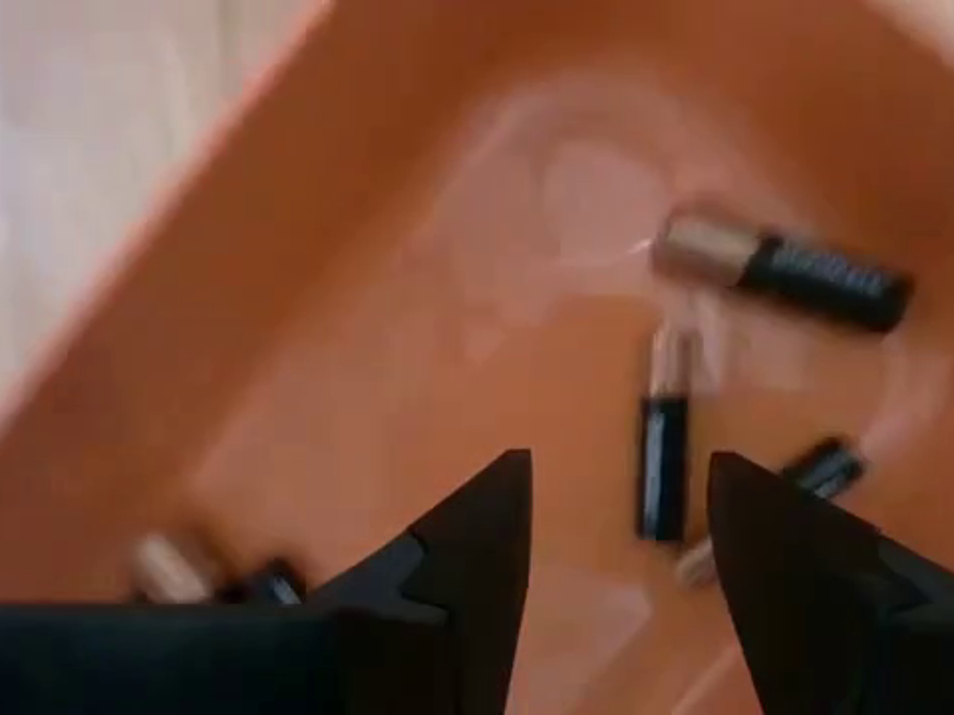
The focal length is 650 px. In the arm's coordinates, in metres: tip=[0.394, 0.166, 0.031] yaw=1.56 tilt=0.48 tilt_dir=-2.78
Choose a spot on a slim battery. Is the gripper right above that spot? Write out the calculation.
Slim battery: pixel (664, 441)
Going straight down, the gripper lands at: (639, 461)
Gap right in the image ≈ 0.006 m
Gap up in the image ≈ 0.004 m
Image right, in the arm's axes = (cos(yaw), sin(yaw)) = (cos(1.56), sin(1.56)) = (0.011, 1.000)
Image up, in the arm's axes = (-sin(yaw), cos(yaw)) = (-1.000, 0.011)
Move = gap right · image right + gap up · image up = 0.006 · (0.011, 1.000) + 0.004 · (-1.000, 0.011) = (-0.004, 0.006) m
Target = tip + move = (0.394, 0.166) + (-0.004, 0.006) = (0.390, 0.172) m
Length of the move = √((-0.004)² + 0.006²) = 0.007 m
Lined up (within 0.02 m)? 0.007 < 0.02, so yes
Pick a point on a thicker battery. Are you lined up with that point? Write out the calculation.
Thicker battery: pixel (782, 267)
Going straight down, the gripper lands at: (639, 461)
Gap right in the image ≈ 0.030 m
Gap up in the image ≈ 0.039 m
Image right, in the arm's axes = (cos(yaw), sin(yaw)) = (cos(1.56), sin(1.56)) = (0.011, 1.000)
Image up, in the arm's axes = (-sin(yaw), cos(yaw)) = (-1.000, 0.011)
Move = gap right · image right + gap up · image up = 0.030 · (0.011, 1.000) + 0.039 · (-1.000, 0.011) = (-0.039, 0.030) m
Target = tip + move = (0.394, 0.166) + (-0.039, 0.030) = (0.355, 0.196) m
Length of the move = √((-0.039)² + 0.030²) = 0.049 m
Lined up (within 0.02 m)? 0.049 ≥ 0.02, so no
